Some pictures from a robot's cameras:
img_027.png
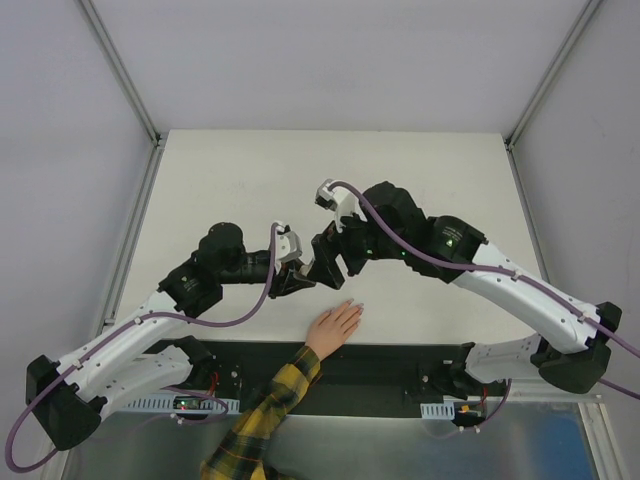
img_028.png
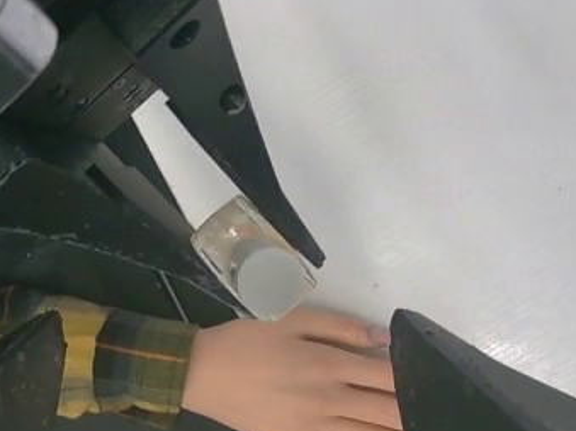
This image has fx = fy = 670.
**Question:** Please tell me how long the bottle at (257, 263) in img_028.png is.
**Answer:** 4 cm

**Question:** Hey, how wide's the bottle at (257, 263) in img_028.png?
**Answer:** 2 cm

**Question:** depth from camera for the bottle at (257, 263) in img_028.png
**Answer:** 19 cm

